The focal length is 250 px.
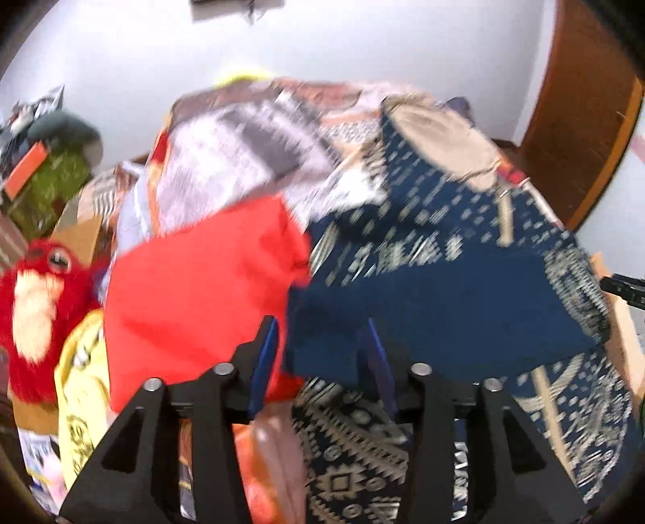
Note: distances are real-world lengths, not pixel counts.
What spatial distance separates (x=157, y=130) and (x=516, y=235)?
4.752ft

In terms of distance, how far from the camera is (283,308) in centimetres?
20.2

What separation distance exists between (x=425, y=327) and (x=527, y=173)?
2018 mm

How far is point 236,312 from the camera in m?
0.198

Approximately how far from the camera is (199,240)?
0.738ft

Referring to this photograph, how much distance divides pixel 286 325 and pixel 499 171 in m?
0.502

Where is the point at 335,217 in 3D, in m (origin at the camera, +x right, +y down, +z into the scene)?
(0.012, -0.042, 0.242)

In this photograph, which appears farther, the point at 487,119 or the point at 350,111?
the point at 487,119

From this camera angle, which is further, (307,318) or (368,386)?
(307,318)

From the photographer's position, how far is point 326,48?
2.788ft

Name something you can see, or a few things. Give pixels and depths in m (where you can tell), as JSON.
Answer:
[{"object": "red plush toy", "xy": [37, 306]}, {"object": "yellow printed garment", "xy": [80, 383]}, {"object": "red cloth", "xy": [194, 290], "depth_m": 0.201}]

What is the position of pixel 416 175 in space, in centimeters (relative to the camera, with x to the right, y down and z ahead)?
(11.8, -10.7, 28.5)

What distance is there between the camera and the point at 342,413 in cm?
16.0

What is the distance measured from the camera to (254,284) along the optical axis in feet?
0.683

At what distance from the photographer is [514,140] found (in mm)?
1456

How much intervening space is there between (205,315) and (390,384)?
17.1 centimetres

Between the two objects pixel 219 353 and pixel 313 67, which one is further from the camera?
pixel 313 67

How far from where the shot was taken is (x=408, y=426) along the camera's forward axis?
14.0 cm
